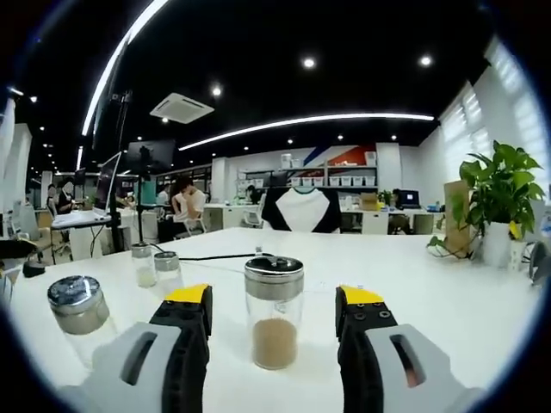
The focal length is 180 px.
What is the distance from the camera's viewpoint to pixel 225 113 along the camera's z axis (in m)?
3.49

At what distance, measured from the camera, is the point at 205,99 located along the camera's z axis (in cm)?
251.4

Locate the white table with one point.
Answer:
[448, 301]

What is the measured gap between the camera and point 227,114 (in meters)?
3.60

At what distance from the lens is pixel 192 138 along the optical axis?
4509 millimetres

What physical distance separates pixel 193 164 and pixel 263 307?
6513 millimetres

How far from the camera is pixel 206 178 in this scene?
230.19 inches

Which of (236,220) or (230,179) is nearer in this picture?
(236,220)

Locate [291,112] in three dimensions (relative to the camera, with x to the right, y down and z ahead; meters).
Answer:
(0.378, -2.044, 3.583)

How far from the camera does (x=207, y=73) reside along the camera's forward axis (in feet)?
6.66

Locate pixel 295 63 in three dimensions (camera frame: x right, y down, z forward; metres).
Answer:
(0.309, -2.038, 1.991)

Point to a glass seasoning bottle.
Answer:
(274, 331)

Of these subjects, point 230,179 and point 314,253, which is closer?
point 314,253

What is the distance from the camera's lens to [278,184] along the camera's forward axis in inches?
147.79

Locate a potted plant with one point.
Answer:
(501, 199)

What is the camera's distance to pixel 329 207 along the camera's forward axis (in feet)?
3.40

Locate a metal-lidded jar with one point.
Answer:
(77, 314)

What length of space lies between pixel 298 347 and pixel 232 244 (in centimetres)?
56.3

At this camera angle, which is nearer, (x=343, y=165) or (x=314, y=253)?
(x=314, y=253)

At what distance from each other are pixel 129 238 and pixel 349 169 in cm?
491.0

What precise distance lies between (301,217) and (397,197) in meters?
2.42
